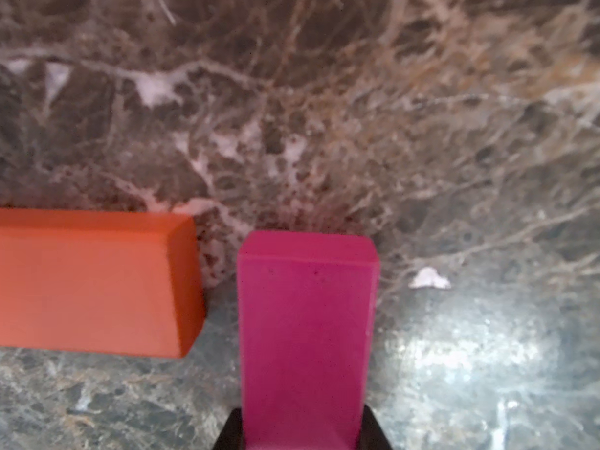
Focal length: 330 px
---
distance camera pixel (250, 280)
0.067 meters
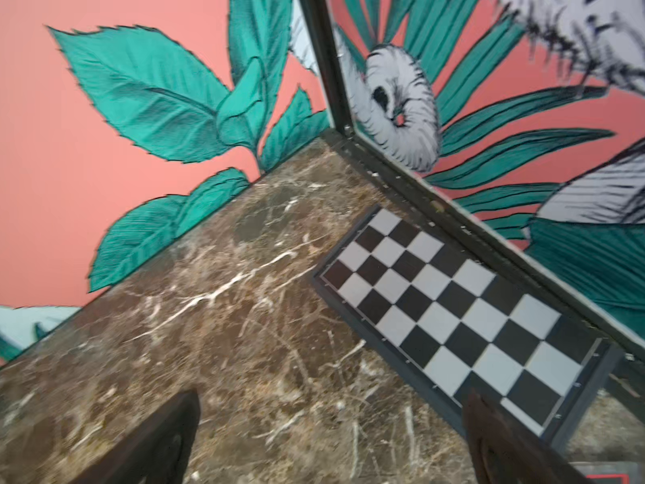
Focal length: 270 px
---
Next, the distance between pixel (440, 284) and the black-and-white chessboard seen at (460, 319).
0.035 meters
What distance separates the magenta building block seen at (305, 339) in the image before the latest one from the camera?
0.070 meters
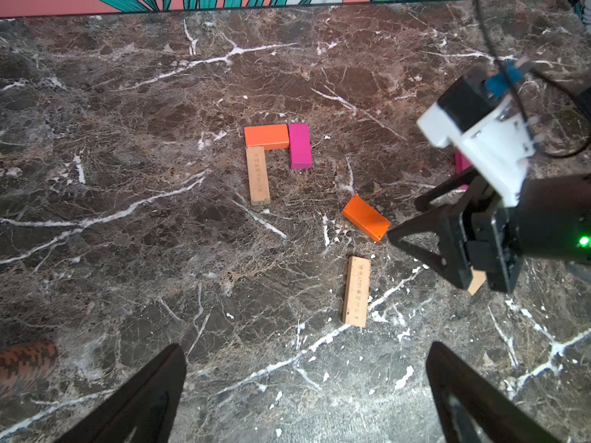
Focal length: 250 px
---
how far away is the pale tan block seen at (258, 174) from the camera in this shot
0.327 meters
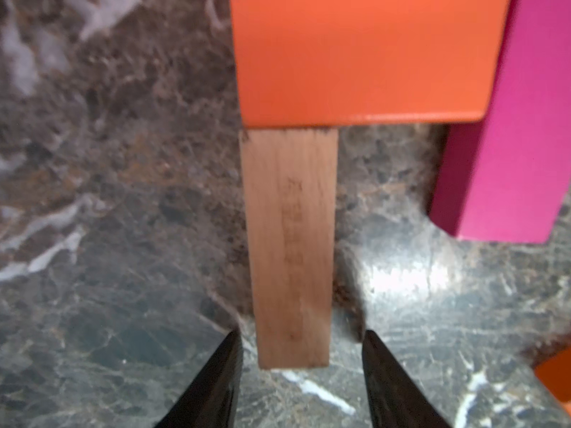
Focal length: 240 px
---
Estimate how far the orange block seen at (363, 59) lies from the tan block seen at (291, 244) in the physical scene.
0.047 meters
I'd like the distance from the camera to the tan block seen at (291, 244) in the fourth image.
0.068 meters
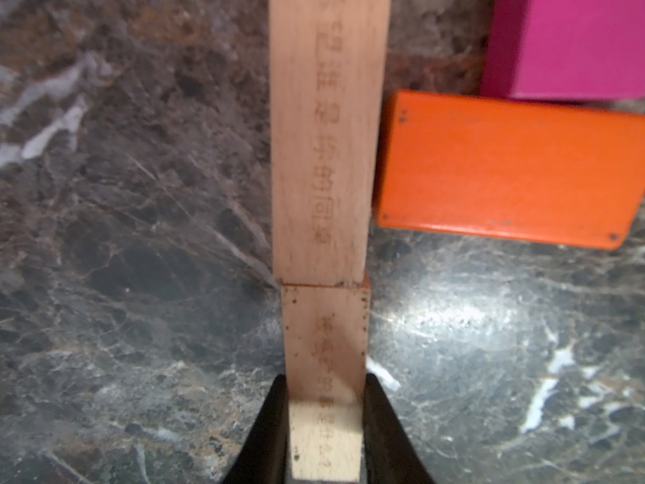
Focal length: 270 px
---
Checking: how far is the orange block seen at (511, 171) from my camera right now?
0.061 meters
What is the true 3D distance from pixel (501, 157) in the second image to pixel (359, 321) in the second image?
0.221 meters
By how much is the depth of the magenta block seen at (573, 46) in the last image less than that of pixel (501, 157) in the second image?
0.233 meters
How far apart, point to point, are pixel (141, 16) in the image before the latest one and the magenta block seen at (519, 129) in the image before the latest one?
0.100 meters
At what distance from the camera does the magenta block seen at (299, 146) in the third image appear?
0.344 meters
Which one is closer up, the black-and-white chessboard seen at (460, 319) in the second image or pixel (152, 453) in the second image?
pixel (152, 453) in the second image
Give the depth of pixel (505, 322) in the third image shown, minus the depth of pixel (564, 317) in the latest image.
0.231 meters
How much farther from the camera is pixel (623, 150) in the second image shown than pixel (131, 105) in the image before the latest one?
0.120 meters
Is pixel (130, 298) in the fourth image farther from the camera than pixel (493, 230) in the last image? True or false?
true
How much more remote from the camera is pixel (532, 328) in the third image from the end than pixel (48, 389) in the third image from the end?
0.064 meters
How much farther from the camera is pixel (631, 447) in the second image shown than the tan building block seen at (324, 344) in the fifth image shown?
0.114 meters
